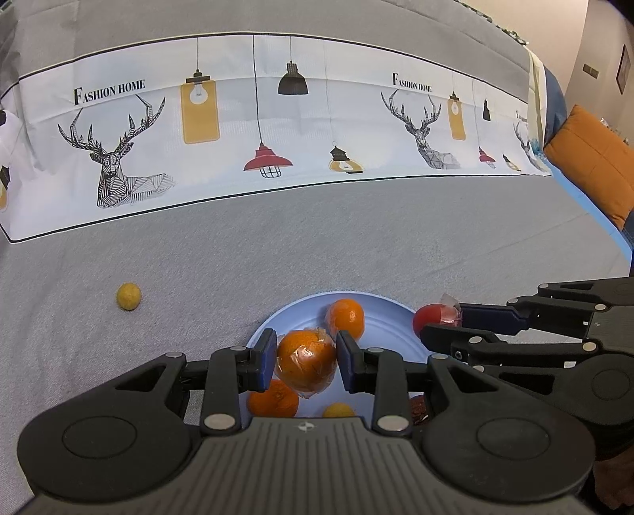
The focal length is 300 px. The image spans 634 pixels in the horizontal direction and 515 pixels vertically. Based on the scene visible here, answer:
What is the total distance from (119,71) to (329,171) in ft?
1.331

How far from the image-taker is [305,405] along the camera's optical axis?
22.2cm

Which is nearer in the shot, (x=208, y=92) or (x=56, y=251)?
(x=56, y=251)

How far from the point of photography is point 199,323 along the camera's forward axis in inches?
10.28

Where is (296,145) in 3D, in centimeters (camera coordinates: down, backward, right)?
(-20.7, -48.5, -2.2)

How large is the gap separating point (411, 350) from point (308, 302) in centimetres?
11.1

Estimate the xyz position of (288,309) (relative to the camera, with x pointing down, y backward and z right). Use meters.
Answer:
(0.040, -0.260, -0.018)

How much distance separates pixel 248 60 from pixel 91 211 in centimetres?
35.3

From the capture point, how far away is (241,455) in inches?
1.93

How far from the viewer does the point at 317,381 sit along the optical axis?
144 mm

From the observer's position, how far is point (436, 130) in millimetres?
611

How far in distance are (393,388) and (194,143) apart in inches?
18.22

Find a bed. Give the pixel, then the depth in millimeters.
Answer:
(317, 238), 365 millimeters

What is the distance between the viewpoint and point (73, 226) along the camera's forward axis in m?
0.310

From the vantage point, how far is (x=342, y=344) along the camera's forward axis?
0.427 feet

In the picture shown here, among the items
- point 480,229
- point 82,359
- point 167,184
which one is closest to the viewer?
point 82,359

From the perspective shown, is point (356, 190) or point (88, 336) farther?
point (356, 190)

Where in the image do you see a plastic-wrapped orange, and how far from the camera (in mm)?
[306,359], 143 mm

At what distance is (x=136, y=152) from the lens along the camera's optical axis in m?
0.386
